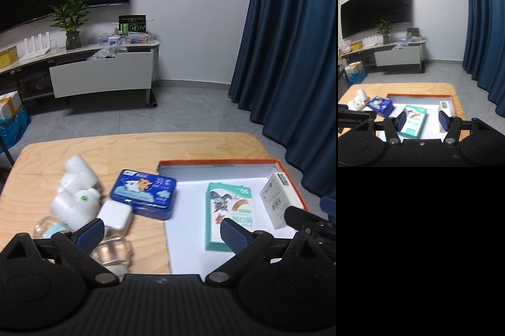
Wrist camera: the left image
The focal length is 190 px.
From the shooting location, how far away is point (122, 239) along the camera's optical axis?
22.8 centimetres

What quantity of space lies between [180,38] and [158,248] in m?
1.498

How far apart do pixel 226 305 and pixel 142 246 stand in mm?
214

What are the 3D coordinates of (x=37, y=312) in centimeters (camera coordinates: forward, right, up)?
(3.4, -3.8, -4.1)

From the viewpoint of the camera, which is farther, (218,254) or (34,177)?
(34,177)

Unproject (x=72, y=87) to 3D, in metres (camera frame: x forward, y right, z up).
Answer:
(0.945, -0.546, 0.472)

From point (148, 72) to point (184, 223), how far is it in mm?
969

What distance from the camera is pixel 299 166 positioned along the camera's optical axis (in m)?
0.953

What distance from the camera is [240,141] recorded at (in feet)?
1.423

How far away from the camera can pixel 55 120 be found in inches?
43.56

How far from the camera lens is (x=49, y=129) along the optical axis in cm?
103.7

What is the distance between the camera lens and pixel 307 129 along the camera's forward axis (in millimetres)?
833

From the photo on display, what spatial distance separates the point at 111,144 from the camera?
0.386 m

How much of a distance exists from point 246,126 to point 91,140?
113.2 cm

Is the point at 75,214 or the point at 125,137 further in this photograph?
the point at 125,137

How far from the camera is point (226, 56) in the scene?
138.0cm

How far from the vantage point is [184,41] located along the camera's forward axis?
1.263m

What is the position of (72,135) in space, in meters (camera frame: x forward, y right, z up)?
(1.009, -0.545, 0.193)

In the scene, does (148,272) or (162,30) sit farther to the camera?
(162,30)

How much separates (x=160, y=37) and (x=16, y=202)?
1.444 metres

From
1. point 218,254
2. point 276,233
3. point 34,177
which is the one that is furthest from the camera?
point 34,177

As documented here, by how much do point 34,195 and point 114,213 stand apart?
16.7cm

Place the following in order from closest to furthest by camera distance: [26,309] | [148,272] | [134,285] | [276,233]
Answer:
[26,309]
[134,285]
[148,272]
[276,233]
